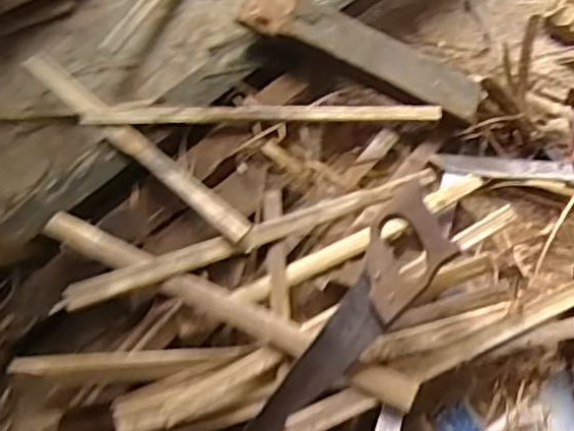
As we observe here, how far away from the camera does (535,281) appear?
2.660 ft

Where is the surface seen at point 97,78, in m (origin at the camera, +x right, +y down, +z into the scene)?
(-0.278, -0.200, 0.955)

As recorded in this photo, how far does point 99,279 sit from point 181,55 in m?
0.389

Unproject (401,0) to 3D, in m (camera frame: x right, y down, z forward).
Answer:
(0.182, -0.340, 1.031)

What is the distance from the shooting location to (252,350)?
0.741 metres

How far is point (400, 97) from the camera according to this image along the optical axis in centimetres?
88.4

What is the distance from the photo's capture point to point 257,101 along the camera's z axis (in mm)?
872

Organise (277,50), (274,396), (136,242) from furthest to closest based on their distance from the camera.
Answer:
(277,50)
(136,242)
(274,396)

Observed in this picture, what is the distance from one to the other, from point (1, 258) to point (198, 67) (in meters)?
0.375

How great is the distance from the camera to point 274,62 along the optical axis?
0.879m

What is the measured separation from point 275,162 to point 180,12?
0.339 m

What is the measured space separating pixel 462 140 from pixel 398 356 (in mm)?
325

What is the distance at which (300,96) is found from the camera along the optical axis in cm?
87.9

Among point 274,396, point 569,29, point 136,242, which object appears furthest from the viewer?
point 569,29

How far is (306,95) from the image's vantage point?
88.7cm

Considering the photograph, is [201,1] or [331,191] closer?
[331,191]

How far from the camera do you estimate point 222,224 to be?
2.515 feet

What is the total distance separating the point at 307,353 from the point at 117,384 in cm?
21.3

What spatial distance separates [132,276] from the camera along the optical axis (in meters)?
0.735

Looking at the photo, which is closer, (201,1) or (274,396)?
(274,396)

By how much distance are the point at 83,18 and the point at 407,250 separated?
0.607m

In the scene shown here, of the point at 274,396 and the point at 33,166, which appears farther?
the point at 33,166

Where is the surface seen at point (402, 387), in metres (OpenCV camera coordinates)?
(0.122, 0.181, 0.684)
